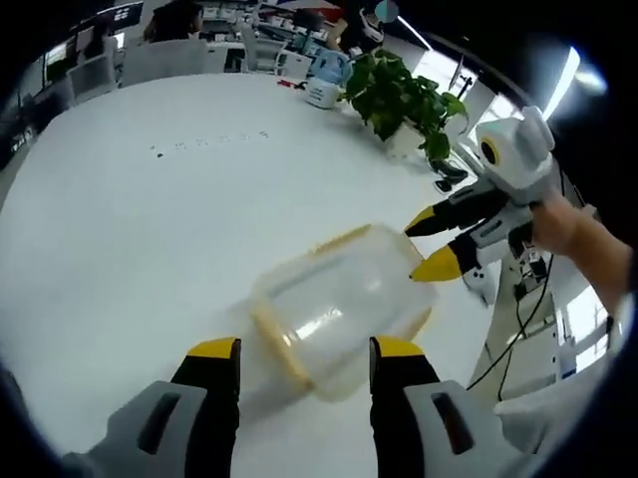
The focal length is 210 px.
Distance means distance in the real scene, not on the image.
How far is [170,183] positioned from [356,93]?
0.48 meters

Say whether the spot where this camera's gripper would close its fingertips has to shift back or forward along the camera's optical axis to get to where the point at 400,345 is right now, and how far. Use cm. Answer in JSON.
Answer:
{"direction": "back", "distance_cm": 3.8}

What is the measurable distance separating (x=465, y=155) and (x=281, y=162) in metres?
3.42

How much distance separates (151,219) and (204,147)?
166 millimetres

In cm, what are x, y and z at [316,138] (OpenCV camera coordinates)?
(0.5, -23.0, 43.7)

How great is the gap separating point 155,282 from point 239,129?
32.9 cm

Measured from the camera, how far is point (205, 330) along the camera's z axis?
163 millimetres

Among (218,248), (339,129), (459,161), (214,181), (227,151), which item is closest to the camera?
(218,248)

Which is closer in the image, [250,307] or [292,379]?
[292,379]

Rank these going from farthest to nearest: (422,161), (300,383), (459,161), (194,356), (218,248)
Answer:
1. (459,161)
2. (422,161)
3. (218,248)
4. (300,383)
5. (194,356)

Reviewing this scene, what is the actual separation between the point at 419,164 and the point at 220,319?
0.71 meters

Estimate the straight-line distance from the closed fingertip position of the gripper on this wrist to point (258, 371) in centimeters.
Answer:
9.1

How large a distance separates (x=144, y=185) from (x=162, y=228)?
0.09 meters

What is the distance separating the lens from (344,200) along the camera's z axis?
34.0 cm

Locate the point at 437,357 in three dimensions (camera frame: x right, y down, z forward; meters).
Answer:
(0.177, 0.168, 0.232)

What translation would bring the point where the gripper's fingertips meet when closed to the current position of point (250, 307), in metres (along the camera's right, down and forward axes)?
(-0.060, 0.015, 0.069)

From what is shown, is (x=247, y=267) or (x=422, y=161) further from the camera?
(x=422, y=161)

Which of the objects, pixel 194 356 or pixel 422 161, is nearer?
pixel 194 356

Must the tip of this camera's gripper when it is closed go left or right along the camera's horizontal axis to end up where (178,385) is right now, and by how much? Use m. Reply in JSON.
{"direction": "left", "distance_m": 0.047}

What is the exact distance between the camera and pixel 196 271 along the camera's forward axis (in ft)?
0.63

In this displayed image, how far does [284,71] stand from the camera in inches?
81.32

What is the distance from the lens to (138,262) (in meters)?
0.17

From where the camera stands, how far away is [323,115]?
1.823 feet

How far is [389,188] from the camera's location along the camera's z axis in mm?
427

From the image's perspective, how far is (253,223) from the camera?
0.25 metres

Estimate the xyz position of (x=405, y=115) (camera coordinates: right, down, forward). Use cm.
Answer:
(23.4, -32.4, 43.6)

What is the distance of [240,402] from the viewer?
13.7cm
